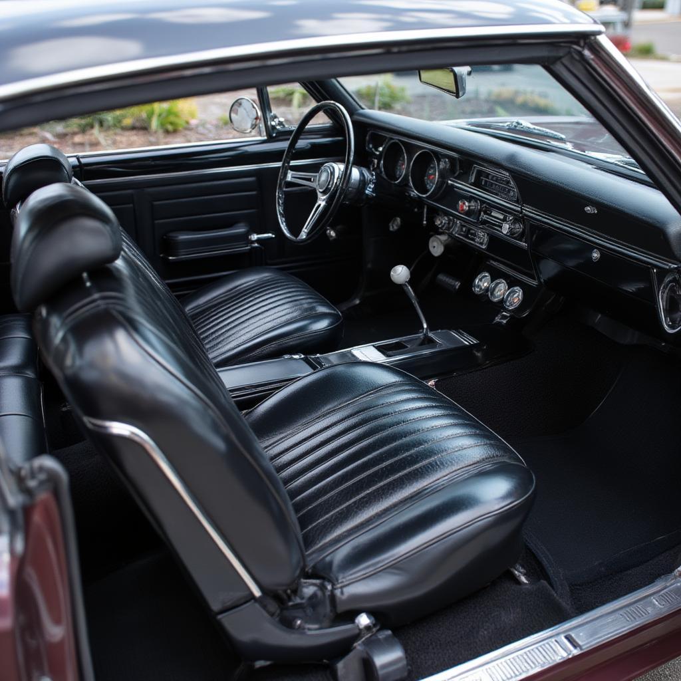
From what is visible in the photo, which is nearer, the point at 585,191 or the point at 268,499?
the point at 268,499

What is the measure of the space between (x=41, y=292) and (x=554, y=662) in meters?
1.04

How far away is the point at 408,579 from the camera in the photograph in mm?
1304

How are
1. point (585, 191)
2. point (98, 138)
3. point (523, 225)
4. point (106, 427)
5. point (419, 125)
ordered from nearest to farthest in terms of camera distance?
point (106, 427), point (585, 191), point (523, 225), point (419, 125), point (98, 138)

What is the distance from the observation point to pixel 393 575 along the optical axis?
1.29 metres

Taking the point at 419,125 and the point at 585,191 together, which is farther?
the point at 419,125

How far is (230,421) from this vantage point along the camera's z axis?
111 centimetres

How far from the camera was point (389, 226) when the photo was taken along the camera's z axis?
3305 millimetres

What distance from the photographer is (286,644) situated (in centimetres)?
125

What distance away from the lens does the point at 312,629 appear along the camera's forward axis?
126 cm

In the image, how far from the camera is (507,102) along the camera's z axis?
10.4 ft

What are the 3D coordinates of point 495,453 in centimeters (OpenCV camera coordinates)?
(32, 23, 155)

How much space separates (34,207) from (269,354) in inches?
49.8

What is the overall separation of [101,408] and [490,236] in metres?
1.96

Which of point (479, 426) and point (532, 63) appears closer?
point (532, 63)

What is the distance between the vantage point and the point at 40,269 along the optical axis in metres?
1.00

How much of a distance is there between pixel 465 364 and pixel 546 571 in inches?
34.1

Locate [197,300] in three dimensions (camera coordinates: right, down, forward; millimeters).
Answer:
(-493, -136, 2600)

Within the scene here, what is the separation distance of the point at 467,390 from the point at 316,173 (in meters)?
1.09

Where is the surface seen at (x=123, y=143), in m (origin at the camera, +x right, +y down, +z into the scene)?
(-0.92, -0.83, 3.21)

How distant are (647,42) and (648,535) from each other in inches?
567

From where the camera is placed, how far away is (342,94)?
329 centimetres

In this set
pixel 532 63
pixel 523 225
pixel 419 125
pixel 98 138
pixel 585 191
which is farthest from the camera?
pixel 98 138
